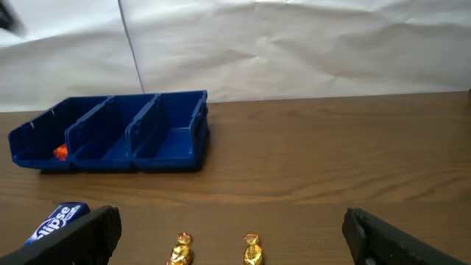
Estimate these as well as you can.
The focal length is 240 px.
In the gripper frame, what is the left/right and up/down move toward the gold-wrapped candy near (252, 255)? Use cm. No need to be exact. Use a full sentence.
The alignment correction needed for the gold-wrapped candy near (252, 255) in the gripper's frame is 2 centimeters right and 15 centimeters down.
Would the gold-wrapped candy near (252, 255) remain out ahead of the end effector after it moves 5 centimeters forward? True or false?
true
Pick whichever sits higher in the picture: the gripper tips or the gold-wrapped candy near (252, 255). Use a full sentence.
In the picture, the gripper tips appear higher than the gold-wrapped candy near (252, 255).
